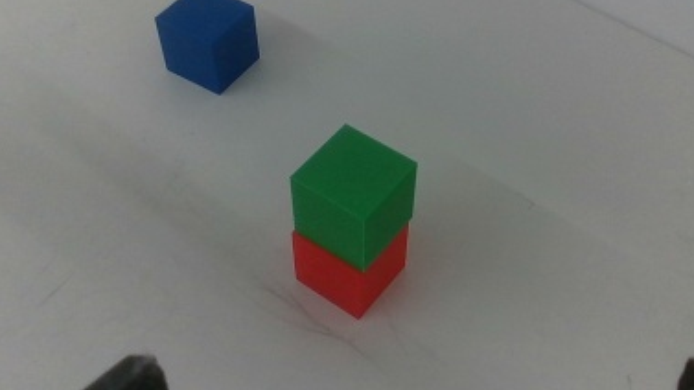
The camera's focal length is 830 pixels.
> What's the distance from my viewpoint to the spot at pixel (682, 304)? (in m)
Roughly 0.532 m
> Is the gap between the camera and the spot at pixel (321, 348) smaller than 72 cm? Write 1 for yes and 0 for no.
1
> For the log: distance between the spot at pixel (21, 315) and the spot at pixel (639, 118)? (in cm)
Roughly 45.8 cm
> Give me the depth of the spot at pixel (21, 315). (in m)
Roughly 0.524 m
